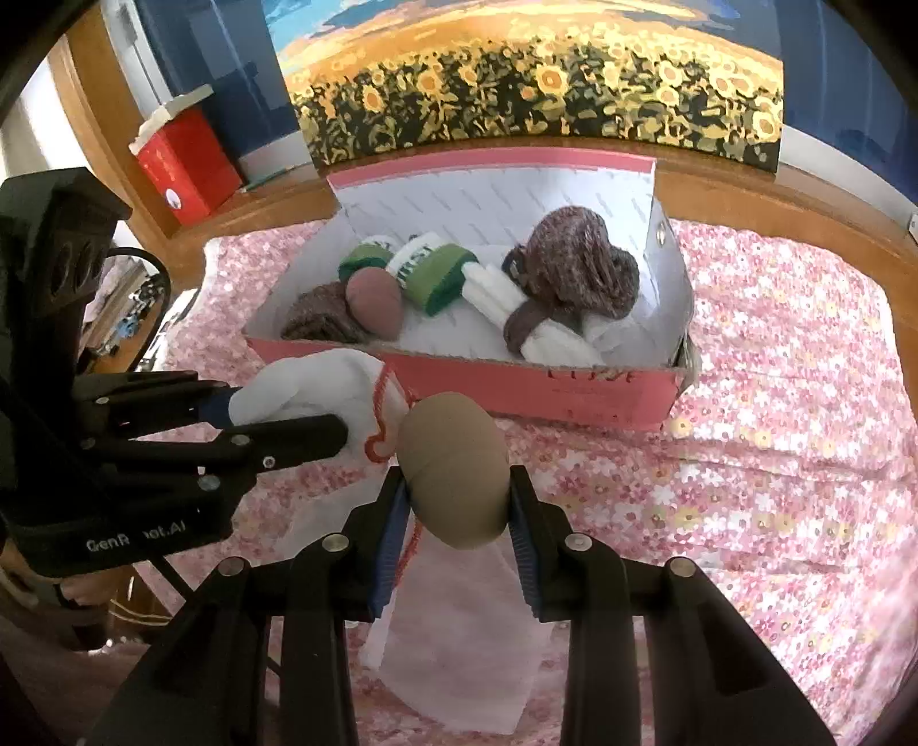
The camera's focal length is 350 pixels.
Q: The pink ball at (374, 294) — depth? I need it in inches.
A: I'd estimate 8.9 inches.
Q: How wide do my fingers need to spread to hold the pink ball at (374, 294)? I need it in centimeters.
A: The pink ball at (374, 294): about 3.8 centimeters.
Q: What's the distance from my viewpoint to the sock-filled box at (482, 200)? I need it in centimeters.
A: Close to 25.6 centimeters.
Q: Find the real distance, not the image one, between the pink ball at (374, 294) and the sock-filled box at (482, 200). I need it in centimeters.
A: That's roughly 12.0 centimeters.
